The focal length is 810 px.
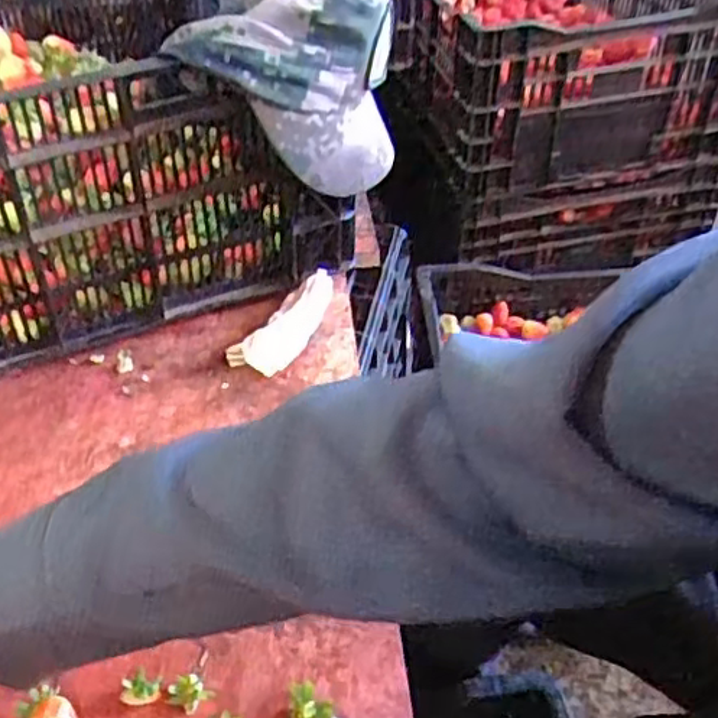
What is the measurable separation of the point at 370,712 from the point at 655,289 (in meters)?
0.26

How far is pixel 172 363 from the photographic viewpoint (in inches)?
24.60

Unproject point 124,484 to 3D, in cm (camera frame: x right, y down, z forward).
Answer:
(-10.5, 5.6, 35.2)

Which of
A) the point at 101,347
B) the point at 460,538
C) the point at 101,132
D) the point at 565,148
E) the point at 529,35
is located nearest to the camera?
the point at 460,538

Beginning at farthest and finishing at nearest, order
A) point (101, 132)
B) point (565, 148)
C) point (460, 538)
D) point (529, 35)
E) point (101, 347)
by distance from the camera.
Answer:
point (565, 148)
point (529, 35)
point (101, 347)
point (101, 132)
point (460, 538)

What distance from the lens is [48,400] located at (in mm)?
595

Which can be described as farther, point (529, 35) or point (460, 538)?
point (529, 35)

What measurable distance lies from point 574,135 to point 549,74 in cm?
9.1

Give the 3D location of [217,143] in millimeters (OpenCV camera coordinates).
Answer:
(-104, -155, 594)

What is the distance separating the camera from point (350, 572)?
1.035ft

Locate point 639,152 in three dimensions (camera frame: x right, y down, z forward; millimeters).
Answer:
(363, -269, 1147)

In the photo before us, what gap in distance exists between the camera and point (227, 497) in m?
0.33

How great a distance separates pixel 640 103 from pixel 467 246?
0.888 ft

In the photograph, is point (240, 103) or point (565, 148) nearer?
point (240, 103)

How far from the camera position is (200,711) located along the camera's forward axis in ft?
1.33

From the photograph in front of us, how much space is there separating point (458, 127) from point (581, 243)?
27.4 centimetres

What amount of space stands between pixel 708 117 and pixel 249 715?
101.9 centimetres

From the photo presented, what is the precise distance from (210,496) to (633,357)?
172mm

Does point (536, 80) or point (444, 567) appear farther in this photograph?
point (536, 80)

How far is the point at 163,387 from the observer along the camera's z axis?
60.5cm

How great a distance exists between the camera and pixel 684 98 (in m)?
1.12

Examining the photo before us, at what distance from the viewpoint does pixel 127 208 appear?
1.902ft

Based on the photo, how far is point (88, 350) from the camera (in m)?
0.63
